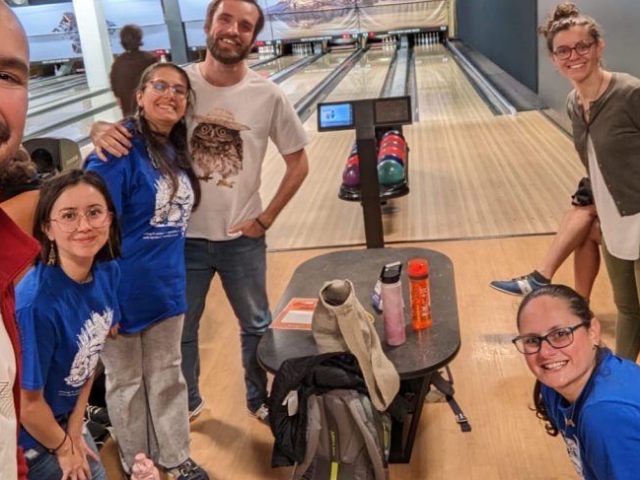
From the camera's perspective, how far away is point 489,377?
2.65 metres

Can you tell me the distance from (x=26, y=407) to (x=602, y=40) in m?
1.90

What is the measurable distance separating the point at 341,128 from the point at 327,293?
2.04m

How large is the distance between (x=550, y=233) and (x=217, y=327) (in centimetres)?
221

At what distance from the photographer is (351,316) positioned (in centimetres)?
183

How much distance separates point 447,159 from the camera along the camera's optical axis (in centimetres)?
597

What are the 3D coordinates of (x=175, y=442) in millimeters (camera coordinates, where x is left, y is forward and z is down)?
(499, 2241, 700)

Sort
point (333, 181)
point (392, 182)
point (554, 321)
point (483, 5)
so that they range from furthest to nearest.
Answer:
point (483, 5), point (333, 181), point (392, 182), point (554, 321)

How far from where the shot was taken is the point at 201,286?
239 cm

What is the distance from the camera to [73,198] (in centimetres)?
159

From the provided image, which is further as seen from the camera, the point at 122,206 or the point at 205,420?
the point at 205,420

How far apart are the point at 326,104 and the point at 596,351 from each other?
286 centimetres

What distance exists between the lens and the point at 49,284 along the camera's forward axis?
161 cm

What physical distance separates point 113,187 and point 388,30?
1609 cm

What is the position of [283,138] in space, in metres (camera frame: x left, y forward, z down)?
(0.14, 2.36, -0.40)

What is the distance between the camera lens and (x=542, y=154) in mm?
5673

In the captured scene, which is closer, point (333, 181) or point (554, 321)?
point (554, 321)

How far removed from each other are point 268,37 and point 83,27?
6.16 meters

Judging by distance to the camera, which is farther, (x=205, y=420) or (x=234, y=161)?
(x=205, y=420)

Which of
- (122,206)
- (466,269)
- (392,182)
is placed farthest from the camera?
(392,182)

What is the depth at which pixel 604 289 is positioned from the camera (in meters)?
3.22

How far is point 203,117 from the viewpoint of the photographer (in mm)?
2171

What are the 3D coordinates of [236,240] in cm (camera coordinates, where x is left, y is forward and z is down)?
(30, 228, 0)
